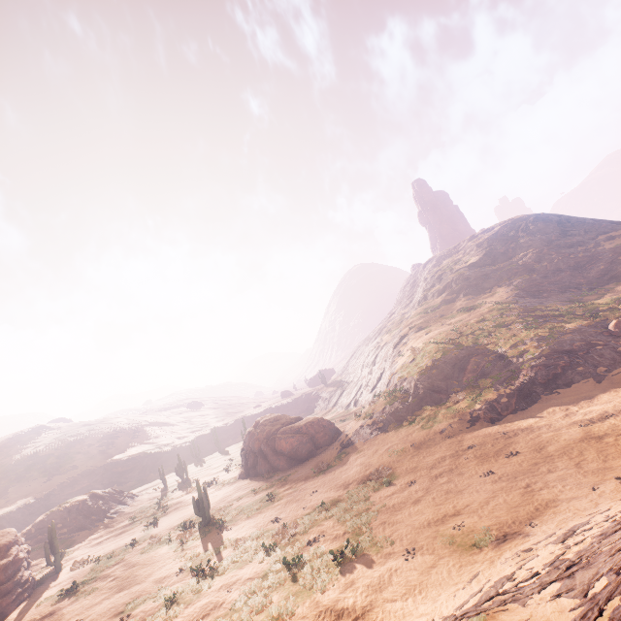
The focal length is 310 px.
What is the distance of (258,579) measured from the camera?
12938mm

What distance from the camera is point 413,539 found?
1199 cm

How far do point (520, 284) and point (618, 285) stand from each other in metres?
10.1

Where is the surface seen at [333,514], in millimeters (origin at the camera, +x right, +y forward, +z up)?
(1201, 16359, -10761)

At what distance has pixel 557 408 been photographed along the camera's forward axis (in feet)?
65.0

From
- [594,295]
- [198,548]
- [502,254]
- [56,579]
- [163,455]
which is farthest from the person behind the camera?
[163,455]

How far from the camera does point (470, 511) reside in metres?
12.5

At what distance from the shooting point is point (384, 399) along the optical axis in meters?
29.1

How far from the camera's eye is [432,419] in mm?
23594

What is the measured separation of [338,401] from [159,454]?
37477 mm

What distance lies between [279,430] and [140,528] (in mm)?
14351

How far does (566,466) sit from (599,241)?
163 feet

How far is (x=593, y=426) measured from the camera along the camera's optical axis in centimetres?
1589

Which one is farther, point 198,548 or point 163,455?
point 163,455

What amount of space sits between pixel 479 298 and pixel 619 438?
3477 centimetres

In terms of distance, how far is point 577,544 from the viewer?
7.38m

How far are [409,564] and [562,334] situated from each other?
24.7 meters

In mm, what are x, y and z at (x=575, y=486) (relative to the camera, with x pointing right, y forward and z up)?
(9929, 11617, -6589)

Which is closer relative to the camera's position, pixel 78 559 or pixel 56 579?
pixel 56 579

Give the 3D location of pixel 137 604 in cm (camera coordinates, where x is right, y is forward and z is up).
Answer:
(-812, 1456, -1381)

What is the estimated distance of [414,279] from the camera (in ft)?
256

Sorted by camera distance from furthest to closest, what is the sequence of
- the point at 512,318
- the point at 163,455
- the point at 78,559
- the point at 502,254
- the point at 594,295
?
the point at 163,455, the point at 502,254, the point at 594,295, the point at 512,318, the point at 78,559

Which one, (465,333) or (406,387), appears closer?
(406,387)
